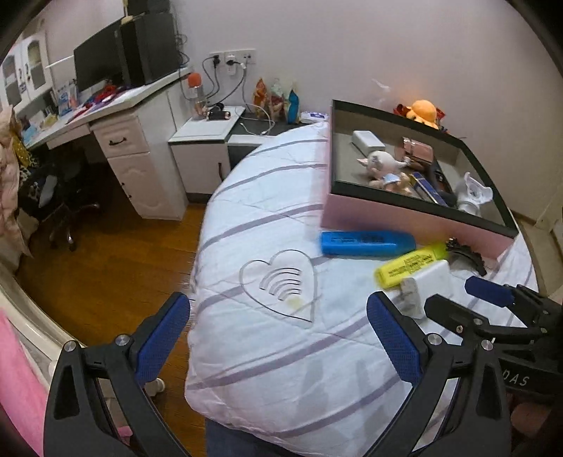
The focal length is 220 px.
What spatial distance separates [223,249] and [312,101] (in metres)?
1.11

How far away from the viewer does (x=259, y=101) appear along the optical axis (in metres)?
0.96

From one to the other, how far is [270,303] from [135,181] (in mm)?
1048

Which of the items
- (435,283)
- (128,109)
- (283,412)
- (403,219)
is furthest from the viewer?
(128,109)

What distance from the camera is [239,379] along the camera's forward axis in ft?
0.43

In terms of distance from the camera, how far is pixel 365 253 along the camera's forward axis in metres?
0.19

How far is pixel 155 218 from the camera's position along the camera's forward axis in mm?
1134

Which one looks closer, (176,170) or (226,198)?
(226,198)

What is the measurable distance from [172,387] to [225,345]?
845 millimetres

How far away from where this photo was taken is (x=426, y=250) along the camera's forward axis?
0.18 m

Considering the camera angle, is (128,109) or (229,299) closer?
(229,299)

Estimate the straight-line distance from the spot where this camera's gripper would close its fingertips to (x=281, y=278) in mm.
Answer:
49

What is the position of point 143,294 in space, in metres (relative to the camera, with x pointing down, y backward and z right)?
(0.309, -0.884, -0.651)

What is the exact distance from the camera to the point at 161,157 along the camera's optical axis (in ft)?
2.81

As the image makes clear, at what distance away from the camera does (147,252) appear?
3.363 feet

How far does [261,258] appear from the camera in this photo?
190 millimetres

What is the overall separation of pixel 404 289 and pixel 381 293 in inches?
3.44

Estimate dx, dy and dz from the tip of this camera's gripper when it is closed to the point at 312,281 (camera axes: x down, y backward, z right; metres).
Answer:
(0.007, -0.048, 0.030)

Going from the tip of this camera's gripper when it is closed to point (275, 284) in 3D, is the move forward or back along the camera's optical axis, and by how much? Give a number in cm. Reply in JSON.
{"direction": "forward", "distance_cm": 4.5}

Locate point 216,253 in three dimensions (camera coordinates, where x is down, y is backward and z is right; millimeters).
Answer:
(20, -195, -55)

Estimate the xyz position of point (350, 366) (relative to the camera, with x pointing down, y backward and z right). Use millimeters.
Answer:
(102, -133, 56)

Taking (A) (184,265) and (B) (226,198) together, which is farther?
(A) (184,265)

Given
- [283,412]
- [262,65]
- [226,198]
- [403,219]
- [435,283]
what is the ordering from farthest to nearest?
[262,65]
[226,198]
[403,219]
[435,283]
[283,412]

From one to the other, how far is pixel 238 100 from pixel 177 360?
1334mm

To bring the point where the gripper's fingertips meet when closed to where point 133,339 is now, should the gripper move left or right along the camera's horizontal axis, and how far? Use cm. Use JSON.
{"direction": "left", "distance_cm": 5.6}

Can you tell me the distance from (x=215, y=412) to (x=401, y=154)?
1.247 feet

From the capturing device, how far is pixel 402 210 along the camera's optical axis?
177 mm
